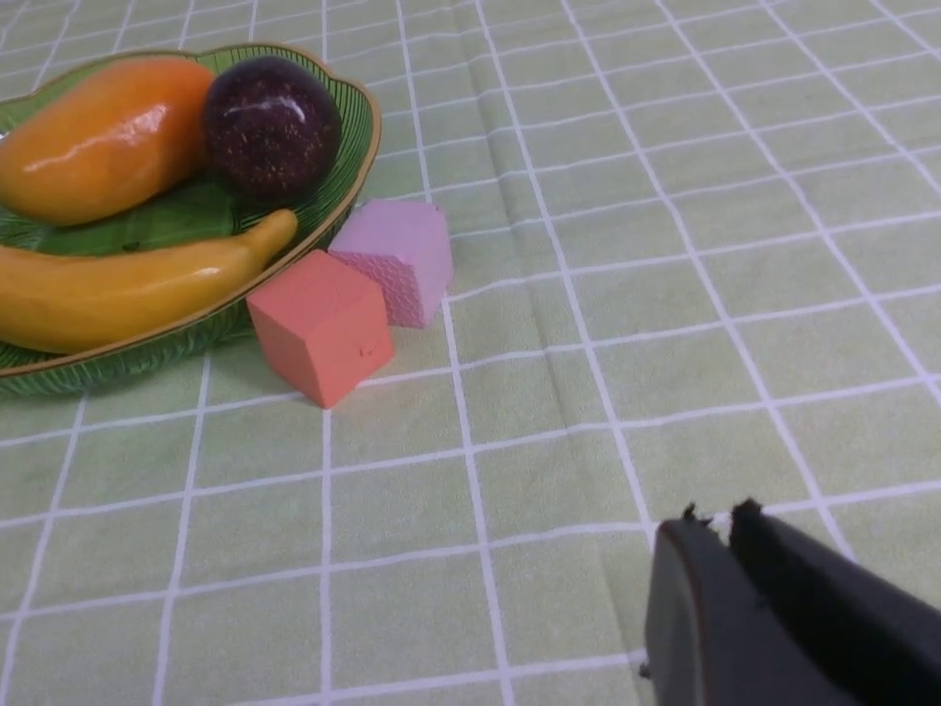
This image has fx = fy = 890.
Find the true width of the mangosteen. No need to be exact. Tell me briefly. About 58 mm across.
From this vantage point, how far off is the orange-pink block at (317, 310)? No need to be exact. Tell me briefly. Approximately 301 mm.
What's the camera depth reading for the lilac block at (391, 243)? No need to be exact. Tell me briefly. Close to 323 mm.
